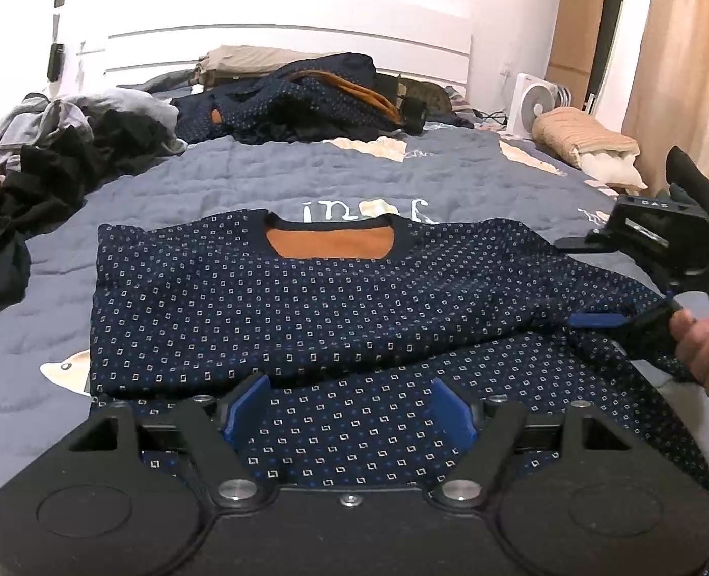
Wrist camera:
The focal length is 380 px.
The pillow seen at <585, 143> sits 131cm from the camera.
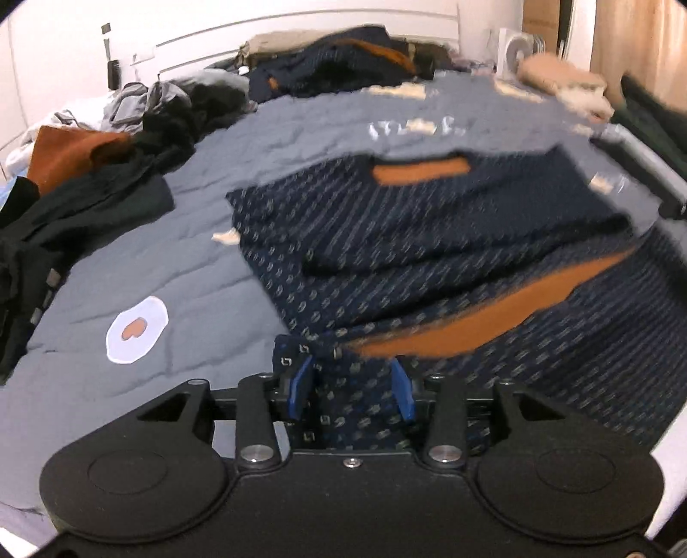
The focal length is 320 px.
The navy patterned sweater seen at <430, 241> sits 26cm from the camera.
